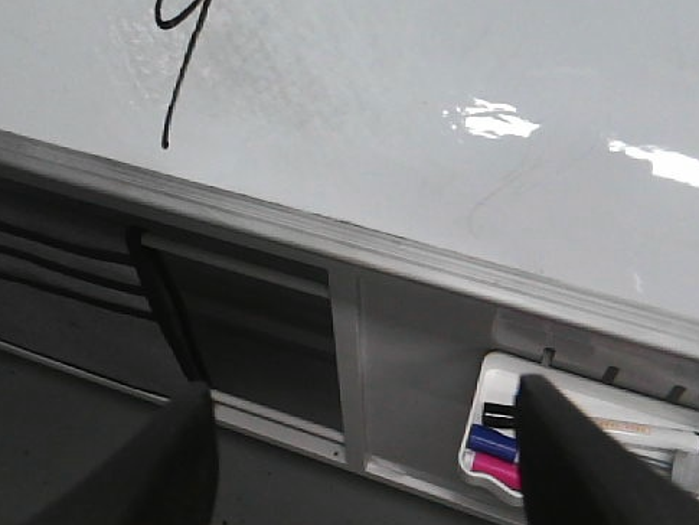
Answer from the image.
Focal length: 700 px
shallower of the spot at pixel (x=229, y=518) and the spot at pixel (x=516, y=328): the spot at pixel (x=516, y=328)
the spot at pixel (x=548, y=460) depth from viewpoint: 94mm
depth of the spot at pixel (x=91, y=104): 390mm
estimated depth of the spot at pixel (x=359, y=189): 357mm
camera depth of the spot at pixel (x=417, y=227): 353mm
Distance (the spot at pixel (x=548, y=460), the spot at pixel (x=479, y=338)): 379mm
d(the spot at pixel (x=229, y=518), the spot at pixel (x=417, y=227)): 888mm
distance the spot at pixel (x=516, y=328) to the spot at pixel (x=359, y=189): 152mm
